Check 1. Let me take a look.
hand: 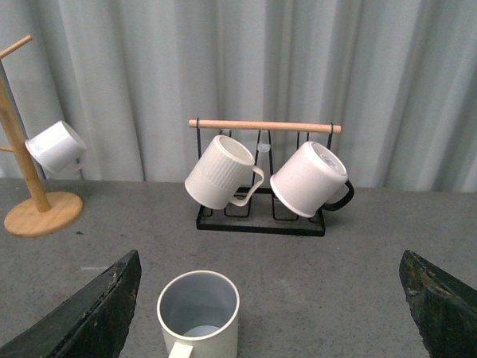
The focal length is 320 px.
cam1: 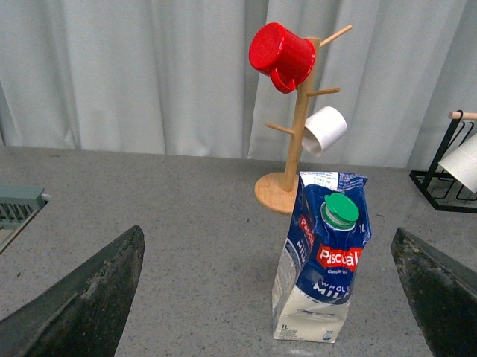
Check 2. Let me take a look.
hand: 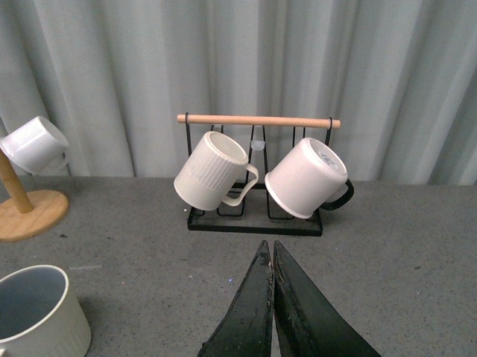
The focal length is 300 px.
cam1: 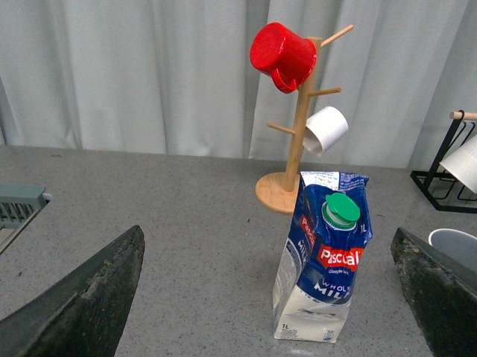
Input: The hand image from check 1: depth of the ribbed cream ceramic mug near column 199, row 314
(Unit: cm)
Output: About 37.7cm
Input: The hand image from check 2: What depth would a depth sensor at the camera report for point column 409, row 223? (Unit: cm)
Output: About 51.7cm
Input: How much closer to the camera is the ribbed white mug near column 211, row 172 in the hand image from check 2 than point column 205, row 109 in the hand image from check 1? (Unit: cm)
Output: 20.8cm
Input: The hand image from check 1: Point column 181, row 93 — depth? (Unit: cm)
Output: About 59.7cm
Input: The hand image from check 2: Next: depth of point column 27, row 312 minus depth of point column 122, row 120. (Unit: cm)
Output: About -27.6cm
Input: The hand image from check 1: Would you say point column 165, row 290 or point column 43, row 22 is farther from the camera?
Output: Point column 43, row 22
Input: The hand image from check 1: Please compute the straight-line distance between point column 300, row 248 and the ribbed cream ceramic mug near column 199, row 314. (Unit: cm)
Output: About 20.8cm
